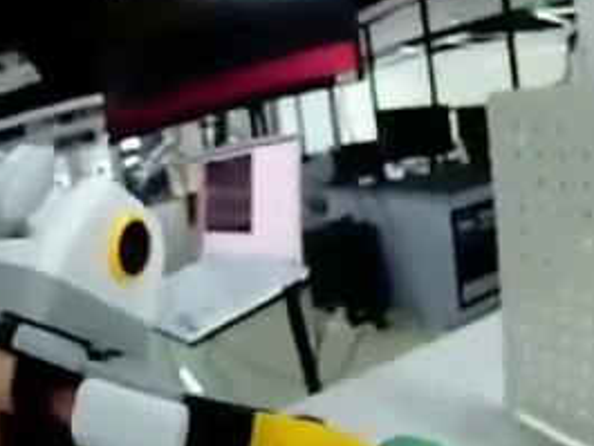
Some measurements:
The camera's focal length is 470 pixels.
**What's the as-the-crow-flies distance from the surface at (90, 151) to the surface at (581, 158)?
1. 171.4 cm
2. 598.7 cm
3. 394.5 cm
4. 260.0 cm**
2. 598.7 cm

**If you stretched a string from the surface at (521, 166) straight to the surface at (99, 153), how long would it be?
1. 1226.3 cm
2. 281.5 cm
3. 587.6 cm
4. 2559.3 cm**
3. 587.6 cm

**I'd like the distance from the camera to the surface at (99, 153).
1. 556.4 cm
2. 1113.6 cm
3. 2228.8 cm
4. 278.0 cm**
1. 556.4 cm

**Distance of the surface at (518, 388) from the lens?
1. 47.3 cm
2. 189.2 cm
3. 94.6 cm
4. 23.7 cm**
1. 47.3 cm

**The surface at (90, 151): less than 1000 cm from camera?
1. Yes
2. No**
1. Yes

**Are the camera and the surface at (521, 166) separated by more than 20 cm?
1. Yes
2. No**
1. Yes

